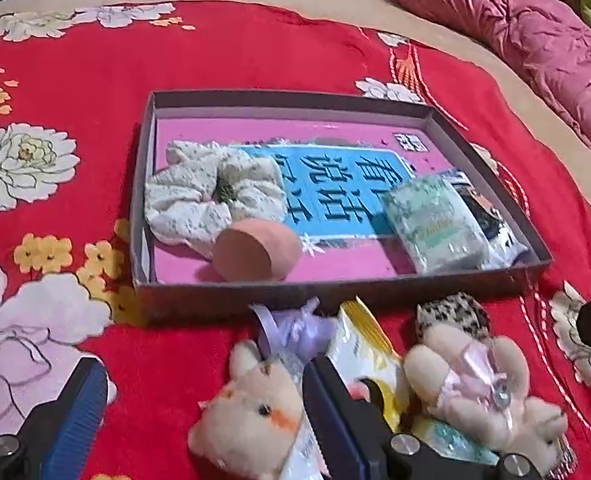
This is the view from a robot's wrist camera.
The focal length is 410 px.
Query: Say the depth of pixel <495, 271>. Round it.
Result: around 25 cm
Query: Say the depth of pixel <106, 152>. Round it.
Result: around 30 cm
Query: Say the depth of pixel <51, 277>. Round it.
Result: around 20 cm
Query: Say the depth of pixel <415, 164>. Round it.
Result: around 38 cm
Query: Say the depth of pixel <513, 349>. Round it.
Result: around 19 cm
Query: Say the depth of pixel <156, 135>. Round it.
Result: around 33 cm
